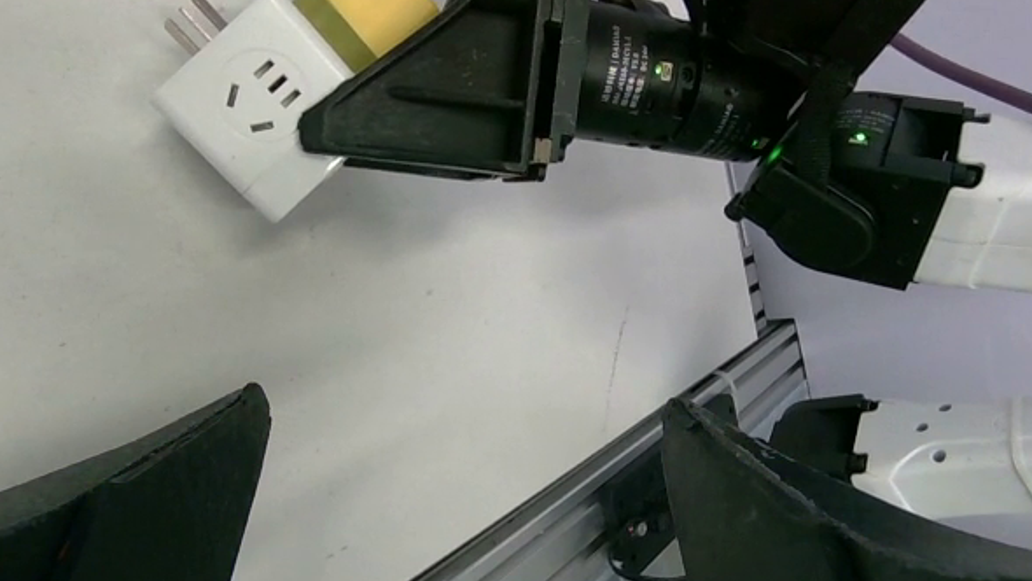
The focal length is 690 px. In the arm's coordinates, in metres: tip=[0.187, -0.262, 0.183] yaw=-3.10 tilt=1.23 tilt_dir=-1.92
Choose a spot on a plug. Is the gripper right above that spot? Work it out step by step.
Plug: at (270, 111)
Going straight down, the gripper lands at: (151, 423)
Offset right in the image ≈ 0.001 m
Offset up in the image ≈ 0.107 m
Image right, in the arm's axes = (cos(yaw), sin(yaw)) = (cos(-3.10), sin(-3.10)) = (-0.999, -0.042)
Image up, in the arm's axes = (-sin(yaw), cos(yaw)) = (0.042, -0.999)
Move = offset right × image right + offset up × image up = 0.001 × (-0.999, -0.042) + 0.107 × (0.042, -0.999) = (0.003, -0.107) m
Target = tip + move = (0.187, -0.262) + (0.003, -0.107) = (0.190, -0.369) m
Length of the move = √(0.003² + (-0.107)²) = 0.107 m
Lined up (within 0.02 m)? 0.107 ≥ 0.02, so no
